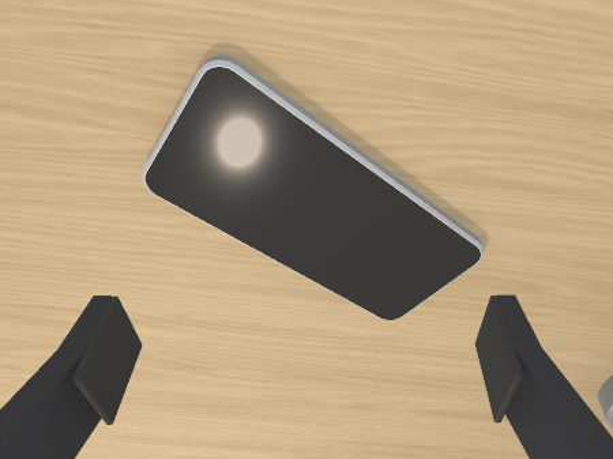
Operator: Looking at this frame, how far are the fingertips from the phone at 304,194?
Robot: ~9.9 cm.
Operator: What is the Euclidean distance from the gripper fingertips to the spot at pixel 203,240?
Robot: ~13.8 cm.
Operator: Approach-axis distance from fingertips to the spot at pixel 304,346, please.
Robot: ~10.4 cm.
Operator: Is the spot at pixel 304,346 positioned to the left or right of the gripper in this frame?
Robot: Left.
